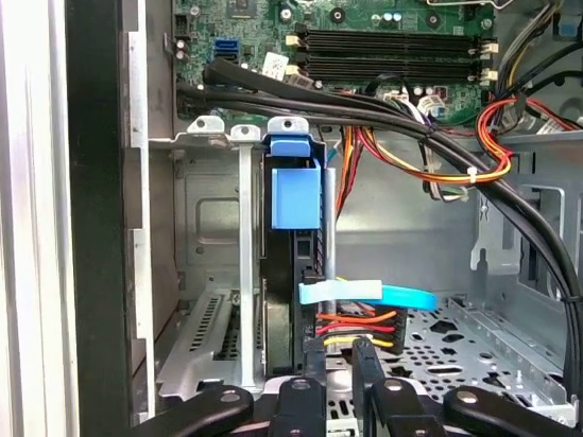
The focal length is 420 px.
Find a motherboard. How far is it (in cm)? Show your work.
Location: (319, 4)
Endpoints: (174, 25), (493, 25)
Size in the image = 493 - 174 = 319 px
Actual size ≈ 24.3 cm
Distance = focal length * actual size / size in the image = 420 * 24.3 / 319 = 32.0 cm
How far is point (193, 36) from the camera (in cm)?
30.6
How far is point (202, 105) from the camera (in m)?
0.280
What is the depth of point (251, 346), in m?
0.187
